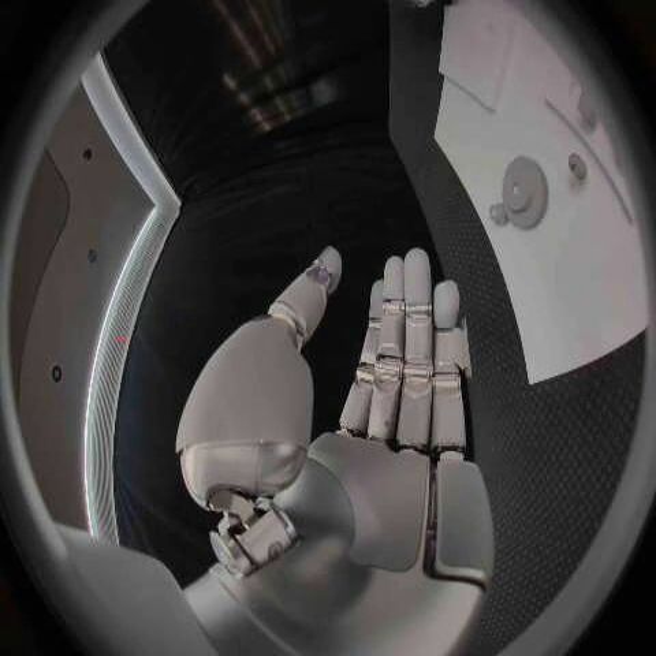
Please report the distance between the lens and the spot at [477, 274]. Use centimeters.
23.2
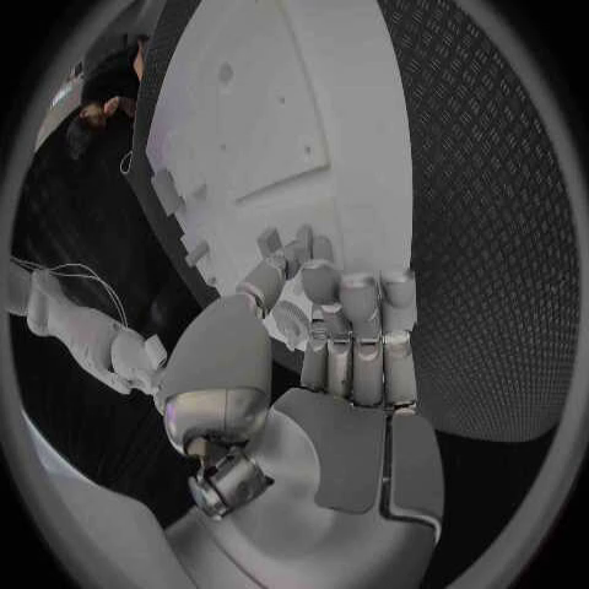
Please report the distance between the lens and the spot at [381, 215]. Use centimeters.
9.9
